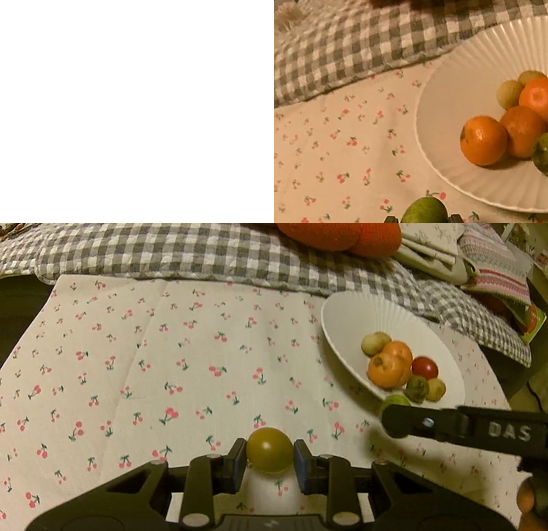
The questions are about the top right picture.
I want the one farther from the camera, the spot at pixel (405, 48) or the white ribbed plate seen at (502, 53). The spot at pixel (405, 48)
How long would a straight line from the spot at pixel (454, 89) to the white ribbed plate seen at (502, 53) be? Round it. 6 centimetres
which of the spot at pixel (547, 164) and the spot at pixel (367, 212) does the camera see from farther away The spot at pixel (367, 212)
